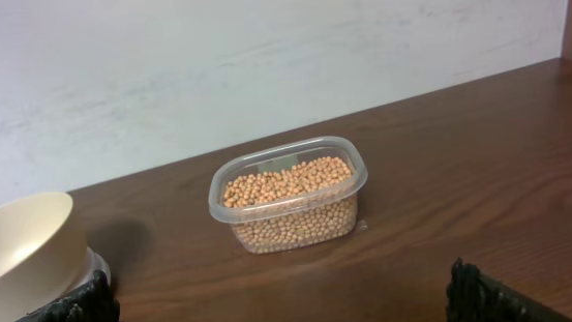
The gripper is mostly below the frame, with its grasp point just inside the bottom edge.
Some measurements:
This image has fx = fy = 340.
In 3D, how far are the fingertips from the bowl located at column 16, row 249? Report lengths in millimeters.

418 mm.

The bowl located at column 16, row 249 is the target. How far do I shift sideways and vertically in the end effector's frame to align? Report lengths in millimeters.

301 mm to the left, then 156 mm down.

